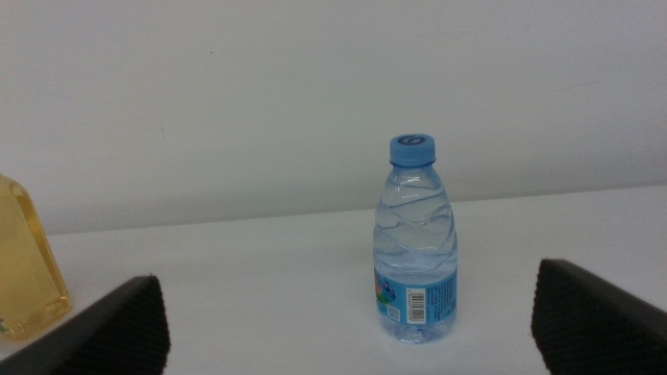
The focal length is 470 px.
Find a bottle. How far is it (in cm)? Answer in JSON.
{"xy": [415, 248], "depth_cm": 33.1}
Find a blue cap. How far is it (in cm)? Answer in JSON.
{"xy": [411, 146], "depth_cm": 31.2}
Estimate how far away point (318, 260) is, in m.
0.501
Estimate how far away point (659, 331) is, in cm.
8.5
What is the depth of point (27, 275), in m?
0.436
